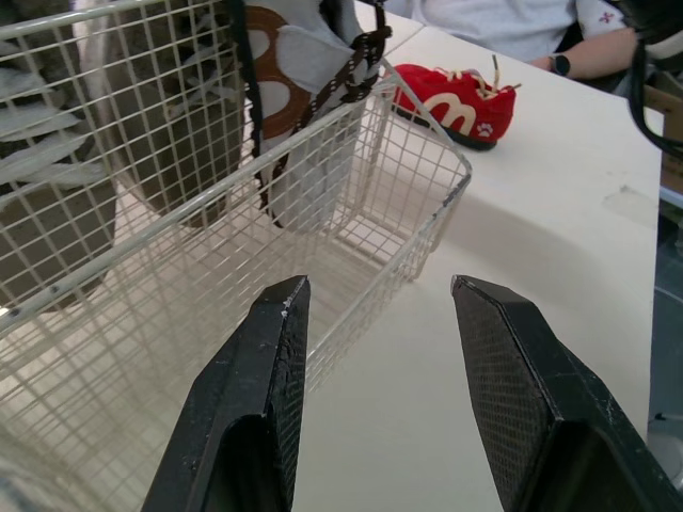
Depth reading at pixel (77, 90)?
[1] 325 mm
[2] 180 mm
2
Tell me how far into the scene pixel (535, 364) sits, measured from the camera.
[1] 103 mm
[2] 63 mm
2
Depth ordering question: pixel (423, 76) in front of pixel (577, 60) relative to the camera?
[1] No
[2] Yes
2
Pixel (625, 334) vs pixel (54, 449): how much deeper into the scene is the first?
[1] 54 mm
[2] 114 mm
2
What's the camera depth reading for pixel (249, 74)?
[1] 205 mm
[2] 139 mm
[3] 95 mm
1
